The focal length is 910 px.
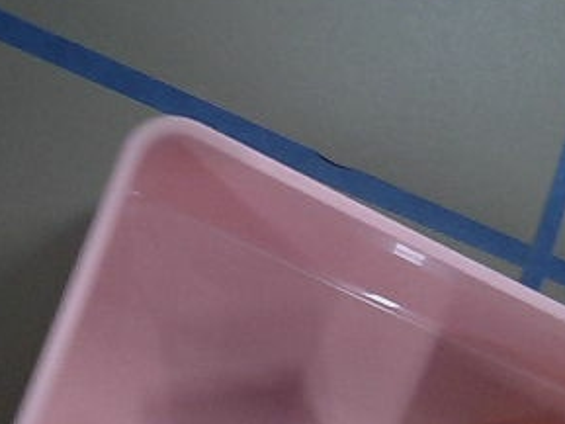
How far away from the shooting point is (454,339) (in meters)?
0.361

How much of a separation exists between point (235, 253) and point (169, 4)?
9.4 cm

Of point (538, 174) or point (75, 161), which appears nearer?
point (75, 161)

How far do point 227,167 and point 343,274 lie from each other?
0.102 metres

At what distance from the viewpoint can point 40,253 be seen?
31.9cm

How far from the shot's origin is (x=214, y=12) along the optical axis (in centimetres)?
34.4

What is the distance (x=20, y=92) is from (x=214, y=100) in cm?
7.0

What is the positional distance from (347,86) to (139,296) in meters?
0.114

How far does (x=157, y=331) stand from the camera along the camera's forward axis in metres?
0.328

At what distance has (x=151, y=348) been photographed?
0.327 metres

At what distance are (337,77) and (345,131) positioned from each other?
0.069ft

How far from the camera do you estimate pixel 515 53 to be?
38.0 cm

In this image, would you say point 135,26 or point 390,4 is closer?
point 135,26

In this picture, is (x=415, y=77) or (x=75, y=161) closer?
(x=75, y=161)

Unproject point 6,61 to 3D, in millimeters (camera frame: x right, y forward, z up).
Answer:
(-97, 320, 53)

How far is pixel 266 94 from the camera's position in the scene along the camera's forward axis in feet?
1.142

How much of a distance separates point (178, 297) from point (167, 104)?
0.071 metres

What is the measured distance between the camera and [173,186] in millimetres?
299

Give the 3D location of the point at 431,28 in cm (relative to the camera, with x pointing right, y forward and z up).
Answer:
(5.8, 36.9, 7.2)

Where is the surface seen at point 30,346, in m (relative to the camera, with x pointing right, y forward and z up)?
(-0.090, 0.316, -0.048)

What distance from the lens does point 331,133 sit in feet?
1.165
